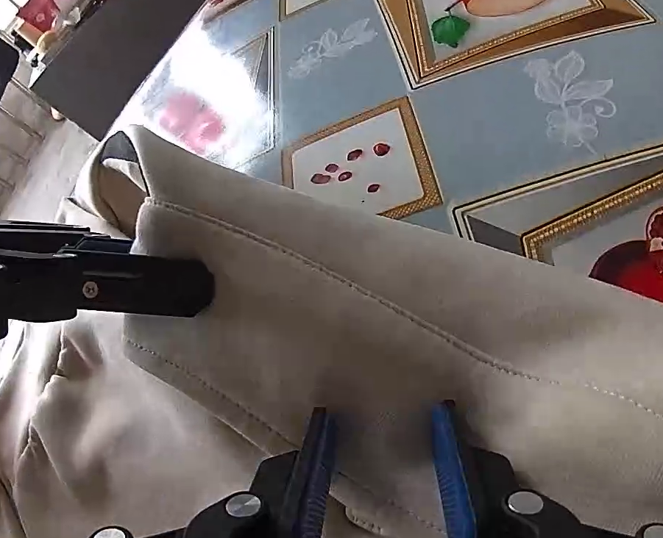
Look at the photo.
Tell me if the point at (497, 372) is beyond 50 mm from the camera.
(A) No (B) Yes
B
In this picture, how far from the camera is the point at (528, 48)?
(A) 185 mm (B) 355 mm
A
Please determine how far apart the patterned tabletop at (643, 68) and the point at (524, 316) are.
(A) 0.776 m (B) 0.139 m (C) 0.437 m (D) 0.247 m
B
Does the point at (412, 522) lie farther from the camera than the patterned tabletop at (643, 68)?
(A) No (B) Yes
A
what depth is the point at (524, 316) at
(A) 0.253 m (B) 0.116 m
B
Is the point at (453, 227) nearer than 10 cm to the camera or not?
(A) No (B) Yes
A
